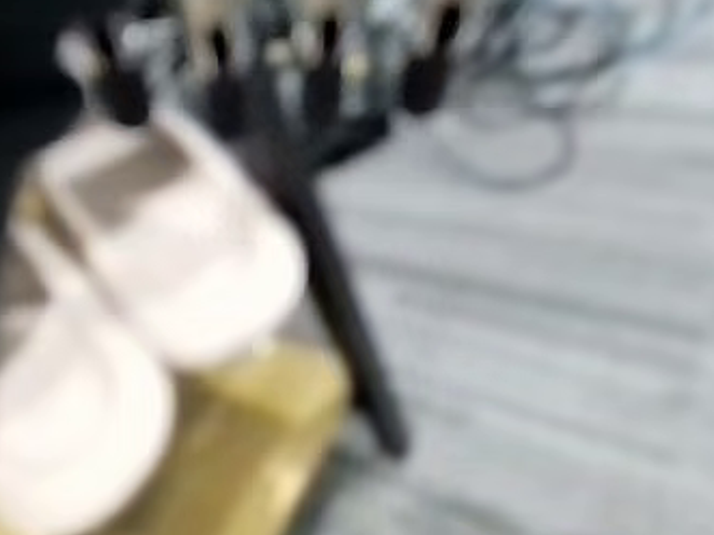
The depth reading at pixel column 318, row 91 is 0.148 metres.
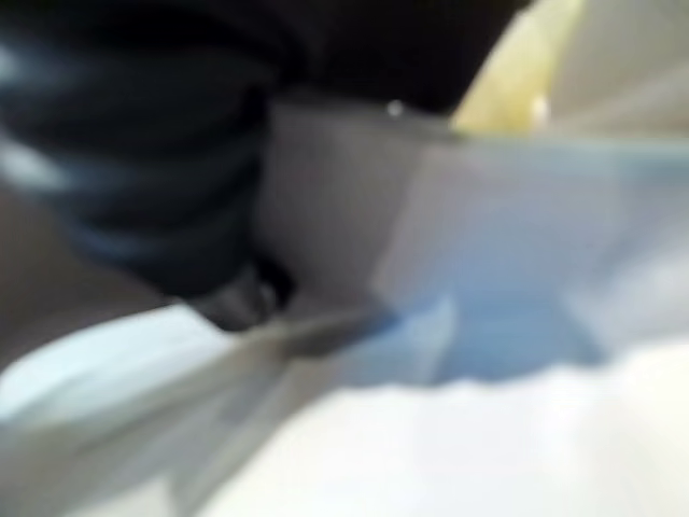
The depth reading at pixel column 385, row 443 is 0.091 metres.
